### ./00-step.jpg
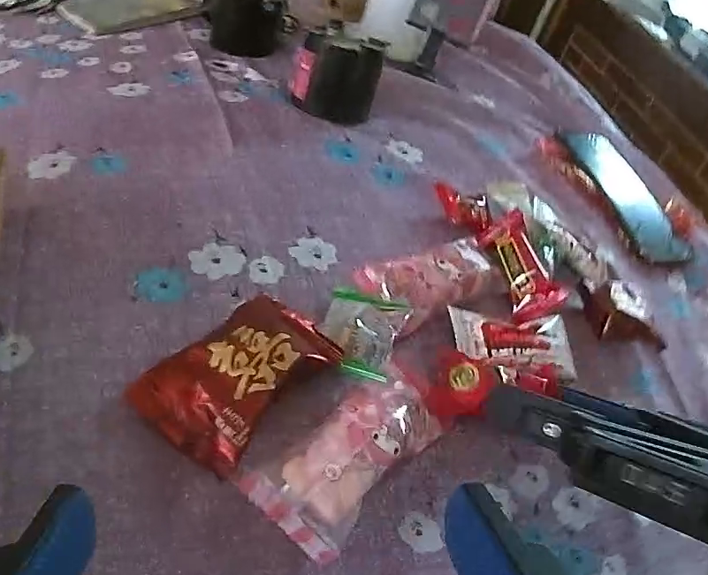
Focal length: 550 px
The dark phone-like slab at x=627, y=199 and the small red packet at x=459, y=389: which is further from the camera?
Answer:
The dark phone-like slab
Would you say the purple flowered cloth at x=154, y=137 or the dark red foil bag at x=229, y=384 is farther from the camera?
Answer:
The purple flowered cloth
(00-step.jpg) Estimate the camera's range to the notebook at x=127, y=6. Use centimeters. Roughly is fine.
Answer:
41 cm
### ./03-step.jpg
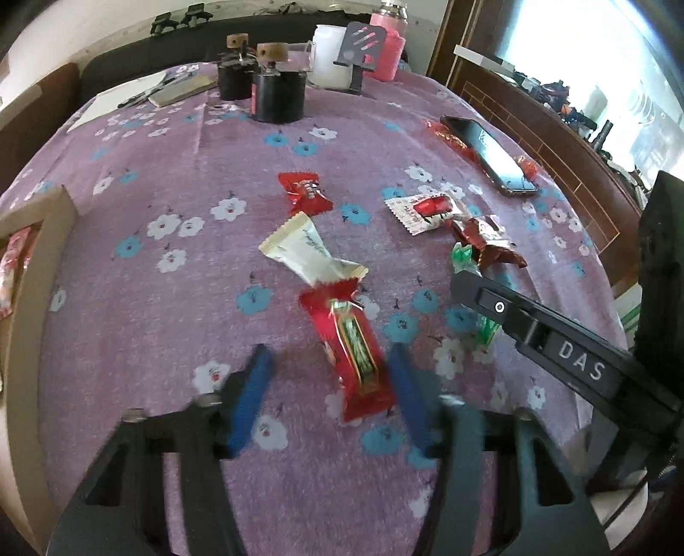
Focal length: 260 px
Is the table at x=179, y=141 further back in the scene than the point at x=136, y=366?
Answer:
Yep
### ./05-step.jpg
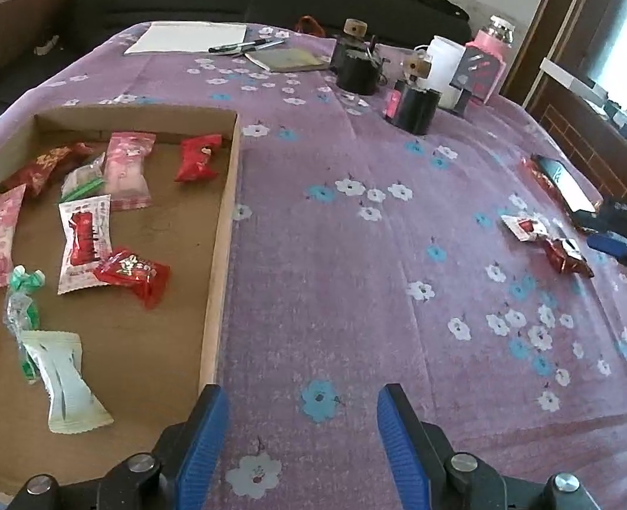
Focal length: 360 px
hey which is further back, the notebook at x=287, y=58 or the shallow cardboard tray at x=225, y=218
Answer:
The notebook
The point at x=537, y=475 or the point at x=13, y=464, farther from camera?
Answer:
The point at x=537, y=475
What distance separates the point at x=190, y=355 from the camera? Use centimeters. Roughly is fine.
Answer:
17 cm
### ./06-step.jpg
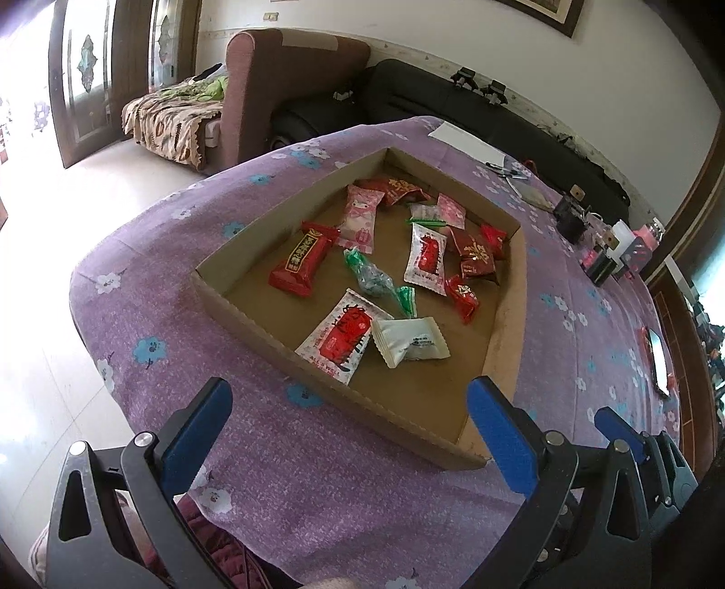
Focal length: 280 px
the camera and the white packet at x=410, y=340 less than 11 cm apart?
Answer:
Nope
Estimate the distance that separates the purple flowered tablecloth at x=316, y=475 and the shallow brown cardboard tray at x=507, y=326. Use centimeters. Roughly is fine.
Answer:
18 cm
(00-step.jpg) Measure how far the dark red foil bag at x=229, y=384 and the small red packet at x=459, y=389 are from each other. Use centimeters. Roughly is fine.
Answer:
10 cm
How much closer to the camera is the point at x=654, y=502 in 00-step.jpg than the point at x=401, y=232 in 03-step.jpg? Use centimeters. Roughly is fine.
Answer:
4 cm
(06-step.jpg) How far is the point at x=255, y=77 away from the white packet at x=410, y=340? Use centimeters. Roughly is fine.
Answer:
129 cm
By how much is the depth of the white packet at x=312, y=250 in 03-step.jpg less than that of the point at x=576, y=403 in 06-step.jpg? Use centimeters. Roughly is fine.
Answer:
6 cm
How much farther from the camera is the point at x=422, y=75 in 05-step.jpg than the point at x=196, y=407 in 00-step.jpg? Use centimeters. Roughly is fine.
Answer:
20 cm
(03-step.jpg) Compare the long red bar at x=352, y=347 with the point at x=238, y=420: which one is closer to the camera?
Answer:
The point at x=238, y=420
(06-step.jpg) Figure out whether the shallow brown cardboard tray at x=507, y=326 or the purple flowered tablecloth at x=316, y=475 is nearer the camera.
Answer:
The purple flowered tablecloth
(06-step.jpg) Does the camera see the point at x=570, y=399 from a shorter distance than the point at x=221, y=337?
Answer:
Nope
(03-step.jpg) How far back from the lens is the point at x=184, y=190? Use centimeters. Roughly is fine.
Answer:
17 cm
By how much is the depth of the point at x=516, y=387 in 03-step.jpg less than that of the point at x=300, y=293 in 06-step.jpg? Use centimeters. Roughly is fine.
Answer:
6 cm
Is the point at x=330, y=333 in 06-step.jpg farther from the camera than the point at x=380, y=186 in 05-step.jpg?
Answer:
Nope
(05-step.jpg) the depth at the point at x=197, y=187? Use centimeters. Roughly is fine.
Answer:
26 cm
